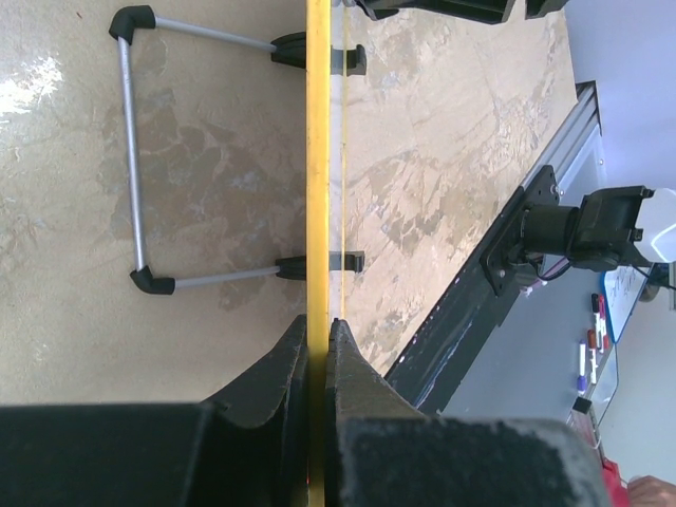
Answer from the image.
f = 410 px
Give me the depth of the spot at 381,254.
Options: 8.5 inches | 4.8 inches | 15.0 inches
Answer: 15.0 inches
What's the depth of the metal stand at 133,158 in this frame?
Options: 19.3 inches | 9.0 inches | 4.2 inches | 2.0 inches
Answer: 9.0 inches
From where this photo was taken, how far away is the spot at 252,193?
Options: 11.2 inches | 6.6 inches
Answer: 11.2 inches
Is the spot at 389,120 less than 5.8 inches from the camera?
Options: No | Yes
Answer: No
